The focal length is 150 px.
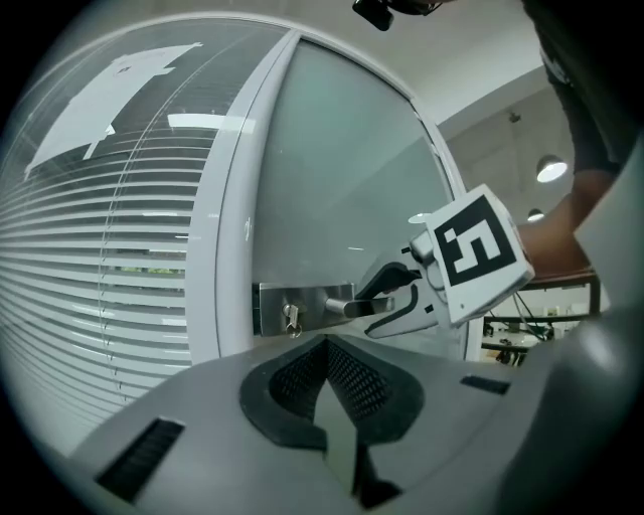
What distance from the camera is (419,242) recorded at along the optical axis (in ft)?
0.466

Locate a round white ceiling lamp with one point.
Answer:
[550, 168]

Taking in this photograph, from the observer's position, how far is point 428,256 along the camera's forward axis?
0.133m

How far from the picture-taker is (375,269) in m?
0.213

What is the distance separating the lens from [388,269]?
0.196 m
